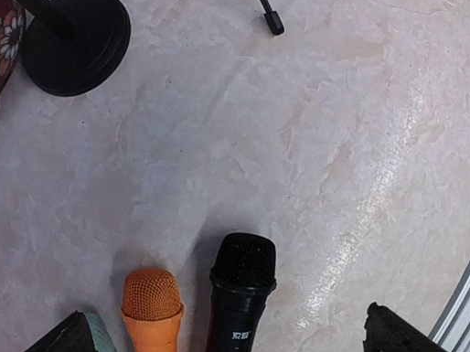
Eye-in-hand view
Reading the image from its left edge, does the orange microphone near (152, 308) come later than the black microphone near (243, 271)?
no
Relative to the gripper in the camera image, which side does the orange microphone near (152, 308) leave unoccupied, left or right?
right
